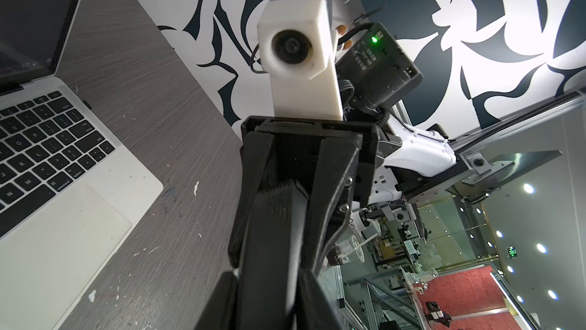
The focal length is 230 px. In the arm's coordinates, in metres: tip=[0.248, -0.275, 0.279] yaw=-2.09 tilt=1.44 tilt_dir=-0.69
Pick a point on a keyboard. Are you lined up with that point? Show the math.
Keyboard: at (4, 160)
Where the gripper would land if lowered vertically: below the image
Offset right in the image ≈ -0.120 m
Offset up in the image ≈ 0.146 m
Image right, in the arm's axes = (cos(yaw), sin(yaw)) = (cos(-2.09), sin(-2.09)) = (-0.496, -0.868)
Image up, in the arm's axes = (-sin(yaw), cos(yaw)) = (0.868, -0.496)
Move = offset right · image right + offset up · image up = -0.120 · (-0.496, -0.868) + 0.146 · (0.868, -0.496) = (0.186, 0.032) m
Goal = tip + move = (0.248, -0.275) + (0.186, 0.032) = (0.434, -0.243) m
Length of the move = √(0.186² + 0.032²) = 0.189 m
Lined up (within 0.02 m)? 0.189 ≥ 0.02, so no
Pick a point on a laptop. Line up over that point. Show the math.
Laptop: at (40, 192)
Where the gripper would land if lowered vertically: below the image
Offset right in the image ≈ -0.077 m
Offset up in the image ≈ 0.135 m
Image right, in the arm's axes = (cos(yaw), sin(yaw)) = (cos(-2.09), sin(-2.09)) = (-0.496, -0.868)
Image up, in the arm's axes = (-sin(yaw), cos(yaw)) = (0.868, -0.496)
Move = offset right · image right + offset up · image up = -0.077 · (-0.496, -0.868) + 0.135 · (0.868, -0.496) = (0.155, 0.000) m
Goal = tip + move = (0.248, -0.275) + (0.155, 0.000) = (0.403, -0.275) m
Length of the move = √(0.155² + 0.000²) = 0.155 m
Lined up already (within 0.02 m)? 0.155 ≥ 0.02, so no
